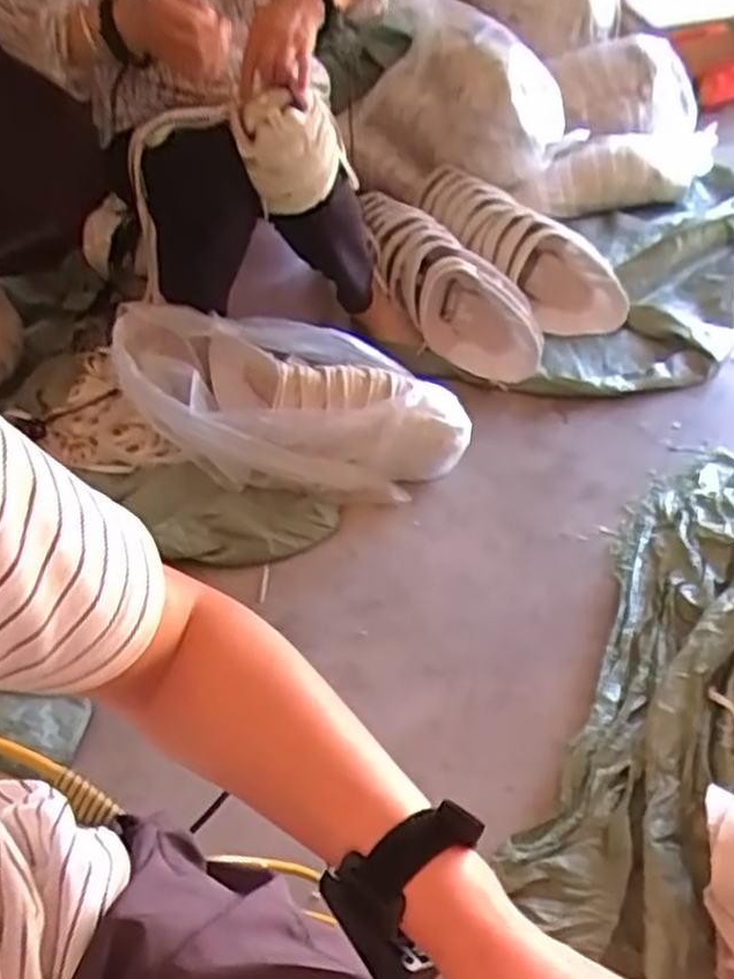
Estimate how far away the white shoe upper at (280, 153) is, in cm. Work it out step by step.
Opposite edges: (268, 91), (309, 210)
Physical size ≈ 16.3 cm
Size in the image = √((309 − 268)² + (210 − 91)²) = 126 px
Focal length ≈ 800 px
Distance = focal length × physical size ÷ size in the image = 800 × 16.3 ÷ 126 = 103.5 cm
